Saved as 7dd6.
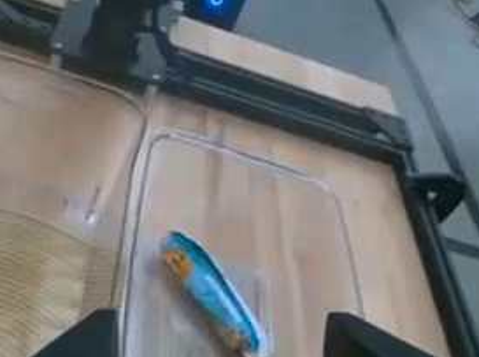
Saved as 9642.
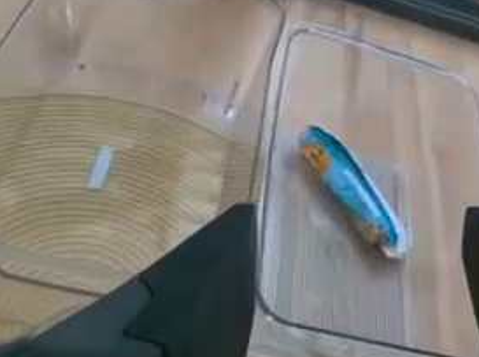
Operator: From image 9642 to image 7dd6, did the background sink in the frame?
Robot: yes
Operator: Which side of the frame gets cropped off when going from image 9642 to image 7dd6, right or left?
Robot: left
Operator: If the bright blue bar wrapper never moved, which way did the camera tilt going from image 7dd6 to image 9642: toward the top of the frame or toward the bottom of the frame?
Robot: toward the bottom of the frame
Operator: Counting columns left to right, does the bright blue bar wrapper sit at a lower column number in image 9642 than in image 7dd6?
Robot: no
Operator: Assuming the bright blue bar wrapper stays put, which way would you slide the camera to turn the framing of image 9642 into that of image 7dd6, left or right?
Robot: right
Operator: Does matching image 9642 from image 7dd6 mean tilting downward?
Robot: yes
